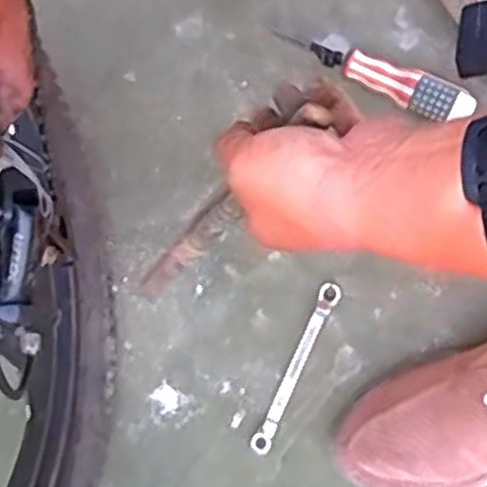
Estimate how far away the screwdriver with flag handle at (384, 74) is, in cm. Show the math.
Edge pixels: (273, 30), (472, 114)
True size across the line of sight ≈ 17.8 cm
Size in the image = sqrt((472 - 273)^2 + (114 - 30)^2) = 216 px
Focal length ≈ 780 px
Depth = focal length * true size / size in the image = 780 * 17.8 / 216 = 64.3 cm
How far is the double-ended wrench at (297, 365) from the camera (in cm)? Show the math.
Edge pixels: (334, 283), (255, 453)
True size across the line of sight ≈ 14.6 cm
Size in the image = sqrt((334 - 255)^2 + (453 - 283)^2) = 187 px
Depth = focal length * true size / size in the image = 780 * 14.6 / 187 = 60.9 cm
